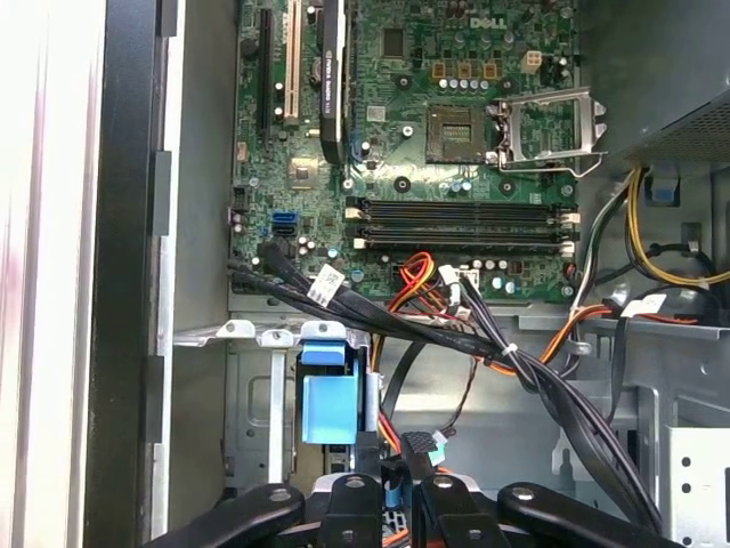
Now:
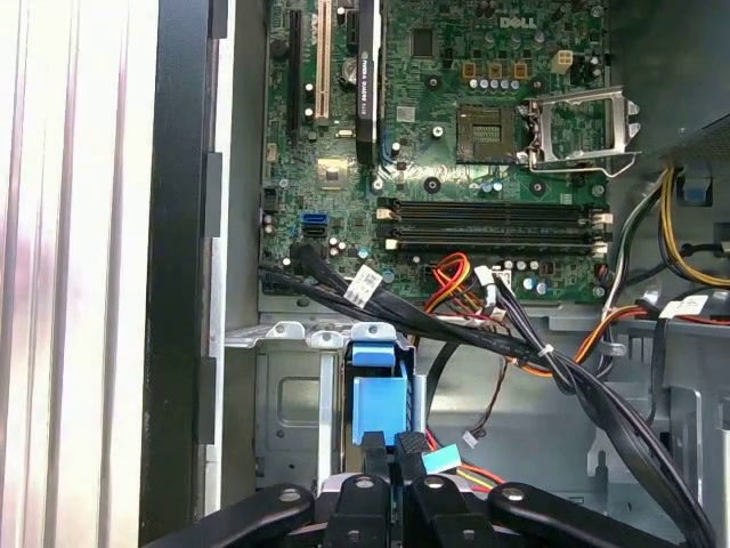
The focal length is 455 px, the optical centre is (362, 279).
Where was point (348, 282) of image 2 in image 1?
[311, 281]
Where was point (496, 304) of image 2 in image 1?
[461, 303]
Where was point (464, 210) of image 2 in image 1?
[434, 210]
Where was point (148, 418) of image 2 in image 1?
[94, 417]
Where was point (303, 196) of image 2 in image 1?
[273, 196]
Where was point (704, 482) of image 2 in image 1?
[661, 479]
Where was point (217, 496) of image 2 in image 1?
[164, 494]
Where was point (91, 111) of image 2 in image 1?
[61, 109]
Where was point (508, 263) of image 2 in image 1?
[476, 262]
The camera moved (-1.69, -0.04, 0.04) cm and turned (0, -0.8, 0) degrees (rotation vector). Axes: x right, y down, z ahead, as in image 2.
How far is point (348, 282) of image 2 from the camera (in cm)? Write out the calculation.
Same point in image 1: (311, 281)
Lens distortion: small
Without the rotation = (311, 281) rotated by (0, 0.8, 0) degrees = (317, 281)
Disparity in x = 317 - 348 = -31 px
Pixels from centre = 317 - 362 = -45 px
Depth = (focal length * move right - pixels from centre * move ahead) / disparity = (455 * (-1.69) - (-45) * 0.04) / (-31) = (-768.95 - (-1.8)) / (-31) = -767.15 / (-31) = 24.7 cm
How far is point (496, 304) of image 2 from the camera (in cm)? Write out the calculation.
Same point in image 1: (461, 303)
Lens distortion: small
Without the rotation = (461, 303) rotated by (0, 0.8, 0) degrees = (468, 303)
Disparity in x = 468 - 496 = -28 px
Pixels from centre = 468 - 362 = 106 px
Depth = (focal length * move right - pixels from centre * move ahead) / disparity = (455 * (-1.69) - 106 * 0.04) / (-28) = (-768.95 - 4.24) / (-28) = -773.19 / (-28) = 27.6 cm
